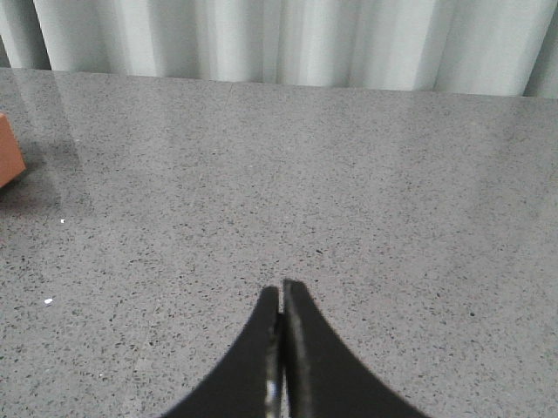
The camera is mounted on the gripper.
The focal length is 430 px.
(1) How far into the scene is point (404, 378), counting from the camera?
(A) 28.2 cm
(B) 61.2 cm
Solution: A
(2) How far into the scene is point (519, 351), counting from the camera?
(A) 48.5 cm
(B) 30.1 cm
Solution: B
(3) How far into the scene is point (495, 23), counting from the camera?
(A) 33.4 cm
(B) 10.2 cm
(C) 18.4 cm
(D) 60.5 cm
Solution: D
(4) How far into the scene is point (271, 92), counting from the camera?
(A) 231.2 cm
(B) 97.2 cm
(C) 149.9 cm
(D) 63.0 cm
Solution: D
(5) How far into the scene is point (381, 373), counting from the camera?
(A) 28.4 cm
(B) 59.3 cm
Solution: A
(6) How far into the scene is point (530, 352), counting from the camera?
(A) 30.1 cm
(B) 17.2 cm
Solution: A
